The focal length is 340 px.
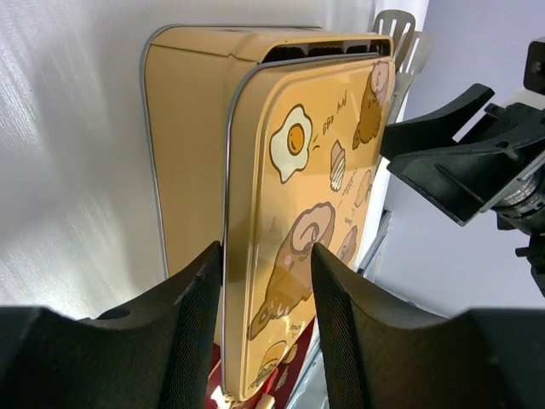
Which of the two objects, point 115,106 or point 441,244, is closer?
point 115,106

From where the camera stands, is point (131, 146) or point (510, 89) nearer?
point (131, 146)

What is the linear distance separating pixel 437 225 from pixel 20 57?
2.914 feet

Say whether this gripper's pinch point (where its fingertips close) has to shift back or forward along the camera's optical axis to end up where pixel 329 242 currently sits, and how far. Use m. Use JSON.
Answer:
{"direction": "forward", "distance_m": 0.062}

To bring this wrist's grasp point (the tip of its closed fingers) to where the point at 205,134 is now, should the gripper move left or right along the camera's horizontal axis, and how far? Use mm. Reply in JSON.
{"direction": "left", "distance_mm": 23}

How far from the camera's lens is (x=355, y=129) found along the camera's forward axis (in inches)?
7.46

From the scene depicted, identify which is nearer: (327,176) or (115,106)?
(115,106)

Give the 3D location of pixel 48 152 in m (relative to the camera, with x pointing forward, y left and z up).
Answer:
(0.119, 0.081, 0.019)

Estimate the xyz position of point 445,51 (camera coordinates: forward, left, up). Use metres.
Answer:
(0.628, -0.328, 0.294)

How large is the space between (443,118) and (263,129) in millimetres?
248

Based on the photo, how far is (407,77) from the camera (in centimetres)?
44.5

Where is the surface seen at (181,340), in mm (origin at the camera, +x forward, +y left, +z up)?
(74, 20, -30)

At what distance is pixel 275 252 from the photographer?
0.15m

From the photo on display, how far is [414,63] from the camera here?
1.449 feet

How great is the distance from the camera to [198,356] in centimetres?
9.0

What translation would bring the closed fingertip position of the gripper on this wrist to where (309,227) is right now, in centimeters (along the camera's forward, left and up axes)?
(2.6, -2.2, 0.7)

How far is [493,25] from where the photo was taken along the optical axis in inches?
22.42

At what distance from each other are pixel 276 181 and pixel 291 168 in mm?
12

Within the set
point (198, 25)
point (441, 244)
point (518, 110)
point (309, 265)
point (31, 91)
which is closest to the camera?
point (31, 91)

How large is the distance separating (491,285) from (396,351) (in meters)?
0.95

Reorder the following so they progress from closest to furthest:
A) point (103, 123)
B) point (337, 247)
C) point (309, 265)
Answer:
1. point (103, 123)
2. point (309, 265)
3. point (337, 247)

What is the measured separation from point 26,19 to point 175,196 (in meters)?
0.08

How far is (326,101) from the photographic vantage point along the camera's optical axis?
145 millimetres

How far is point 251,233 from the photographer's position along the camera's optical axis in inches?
5.05

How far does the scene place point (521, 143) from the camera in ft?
0.76

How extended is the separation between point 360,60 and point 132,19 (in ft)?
0.35

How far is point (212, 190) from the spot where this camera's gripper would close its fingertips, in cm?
3.5
